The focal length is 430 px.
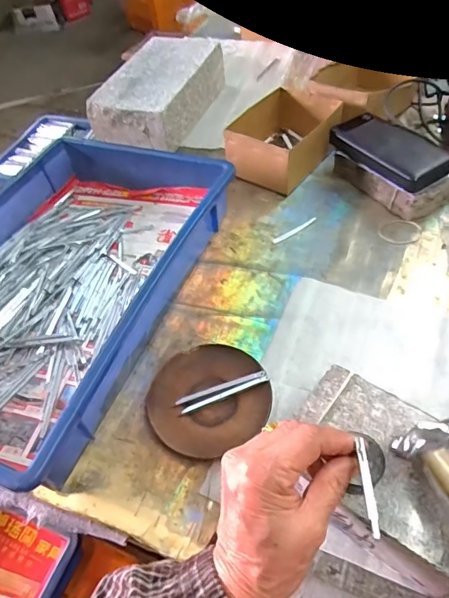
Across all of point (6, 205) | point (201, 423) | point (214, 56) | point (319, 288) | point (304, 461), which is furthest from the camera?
point (214, 56)

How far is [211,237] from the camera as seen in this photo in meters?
0.561

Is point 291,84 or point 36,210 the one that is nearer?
point 36,210

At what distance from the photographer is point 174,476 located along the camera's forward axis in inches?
15.13

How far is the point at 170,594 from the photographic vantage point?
0.784 ft

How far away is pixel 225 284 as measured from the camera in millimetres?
514

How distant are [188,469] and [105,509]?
0.076 metres

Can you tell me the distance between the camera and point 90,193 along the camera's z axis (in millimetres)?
648

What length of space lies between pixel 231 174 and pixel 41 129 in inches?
34.78

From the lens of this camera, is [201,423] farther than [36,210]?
No

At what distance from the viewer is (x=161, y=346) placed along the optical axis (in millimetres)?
471

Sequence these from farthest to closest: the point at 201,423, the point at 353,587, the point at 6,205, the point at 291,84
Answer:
the point at 291,84 → the point at 6,205 → the point at 201,423 → the point at 353,587

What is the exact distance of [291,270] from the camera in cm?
52.4

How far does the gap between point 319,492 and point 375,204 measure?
435mm

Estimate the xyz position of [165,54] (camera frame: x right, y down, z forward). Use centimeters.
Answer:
(-10.3, -42.8, 74.8)

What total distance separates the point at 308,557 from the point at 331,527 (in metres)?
0.115

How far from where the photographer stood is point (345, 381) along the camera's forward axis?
1.175ft

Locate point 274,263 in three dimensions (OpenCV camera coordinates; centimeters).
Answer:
(6.2, -4.4, 53.2)

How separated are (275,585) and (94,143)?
0.570 meters

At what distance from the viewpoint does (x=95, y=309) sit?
0.500 m

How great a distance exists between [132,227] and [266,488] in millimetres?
433

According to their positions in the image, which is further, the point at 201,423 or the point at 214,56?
the point at 214,56

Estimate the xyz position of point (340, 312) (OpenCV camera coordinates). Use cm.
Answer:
(12.8, 1.5, 47.2)
